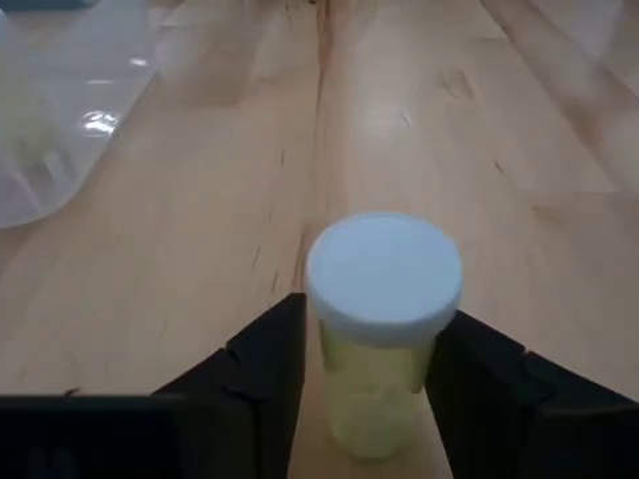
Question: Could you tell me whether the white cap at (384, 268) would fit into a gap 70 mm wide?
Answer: yes

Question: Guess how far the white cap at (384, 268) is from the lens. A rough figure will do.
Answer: 8 cm

